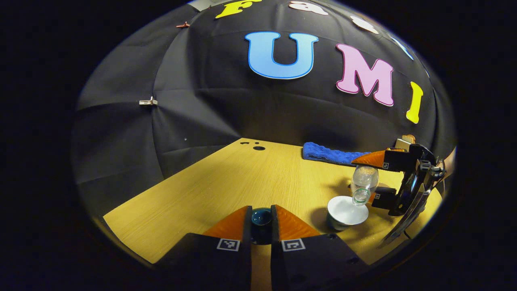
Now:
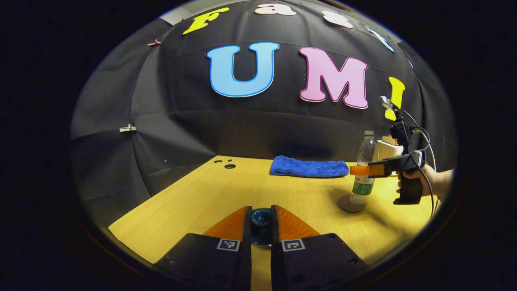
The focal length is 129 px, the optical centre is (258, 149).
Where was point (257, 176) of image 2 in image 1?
[290, 159]
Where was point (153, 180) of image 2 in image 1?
[169, 159]
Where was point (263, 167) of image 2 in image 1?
[294, 151]
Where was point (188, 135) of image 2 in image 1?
[214, 114]
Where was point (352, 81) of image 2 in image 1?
[381, 79]
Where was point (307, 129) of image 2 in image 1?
[340, 118]
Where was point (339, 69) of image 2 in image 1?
[370, 67]
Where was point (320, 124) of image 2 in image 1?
[351, 115]
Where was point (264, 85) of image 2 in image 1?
[304, 71]
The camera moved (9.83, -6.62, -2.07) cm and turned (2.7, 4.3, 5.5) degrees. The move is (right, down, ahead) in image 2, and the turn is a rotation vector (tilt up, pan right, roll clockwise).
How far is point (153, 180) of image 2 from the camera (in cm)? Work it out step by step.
In image 1: (169, 159)
Lens distortion: too large to triangulate
Depth ≈ 56.7 cm
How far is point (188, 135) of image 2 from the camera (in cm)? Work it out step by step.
In image 1: (214, 114)
Lens distortion: too large to triangulate
Depth ≈ 65.8 cm
